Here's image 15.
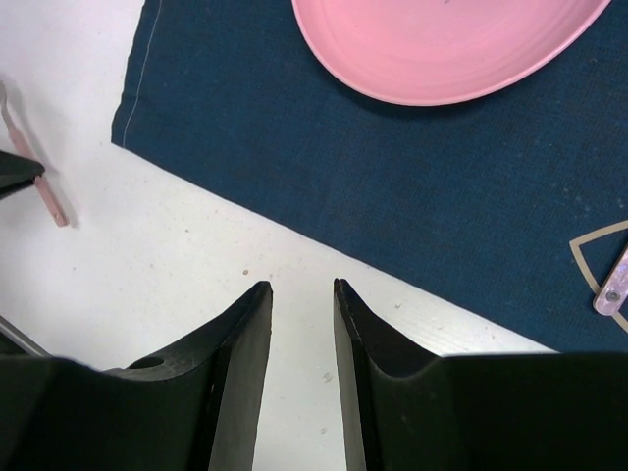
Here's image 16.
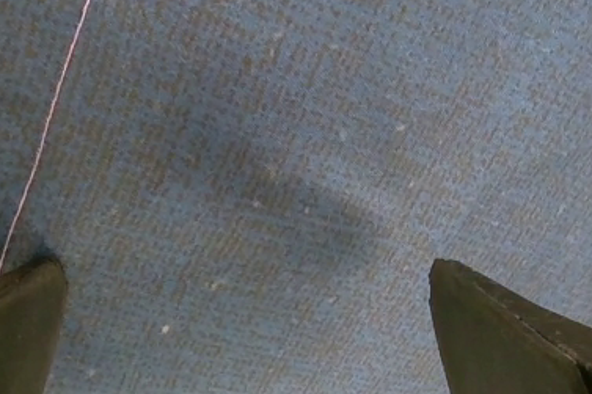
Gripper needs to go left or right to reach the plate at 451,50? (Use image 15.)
right

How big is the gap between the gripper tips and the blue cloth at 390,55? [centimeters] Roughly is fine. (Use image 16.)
6

